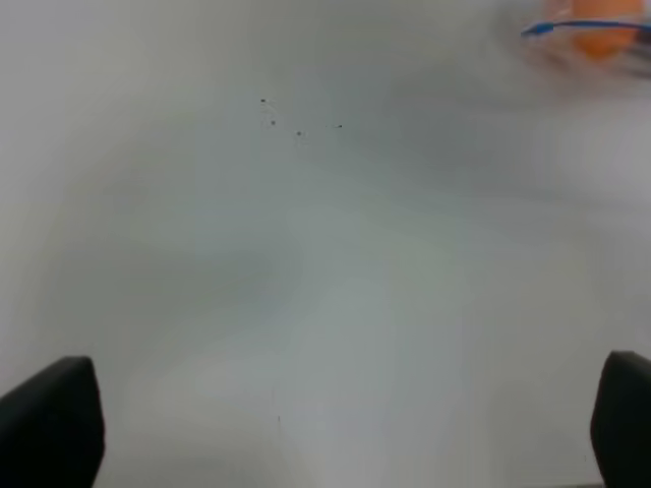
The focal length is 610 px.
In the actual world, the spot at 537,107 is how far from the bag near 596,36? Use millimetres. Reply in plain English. ~105 mm
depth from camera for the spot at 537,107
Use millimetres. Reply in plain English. It's about 489 mm away.
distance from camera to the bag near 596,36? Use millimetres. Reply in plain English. Looks like 533 mm.
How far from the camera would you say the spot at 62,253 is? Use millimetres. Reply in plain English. 414 mm, roughly.
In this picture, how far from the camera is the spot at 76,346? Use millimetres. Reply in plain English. Estimated at 379 mm.
